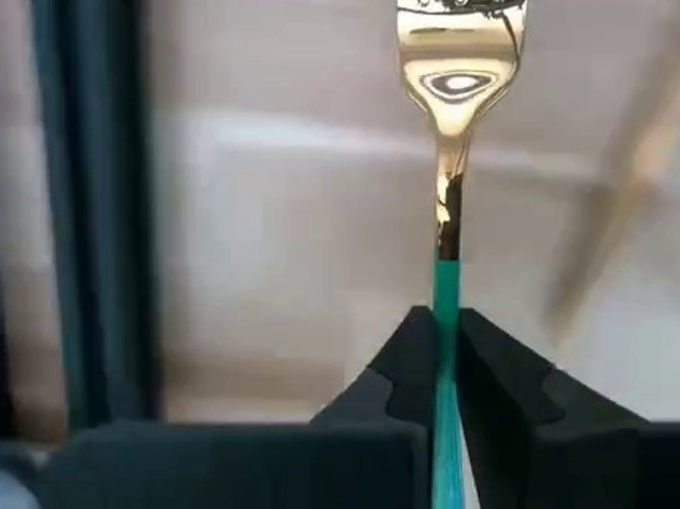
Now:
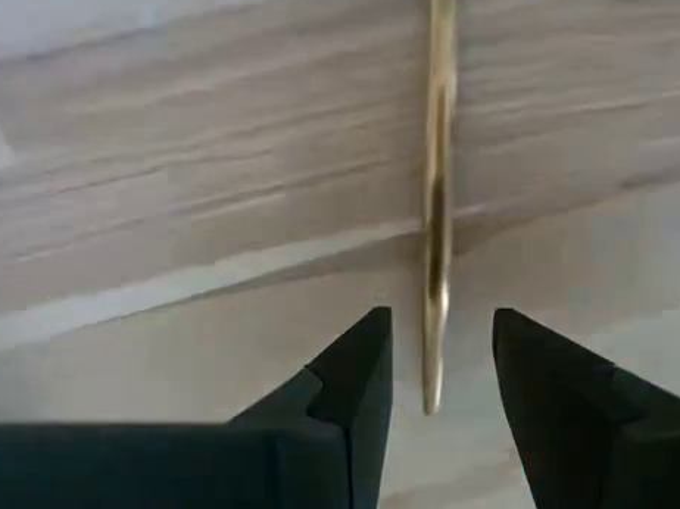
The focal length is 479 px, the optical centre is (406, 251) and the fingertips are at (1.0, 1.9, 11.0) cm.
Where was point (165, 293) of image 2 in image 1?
[353, 145]
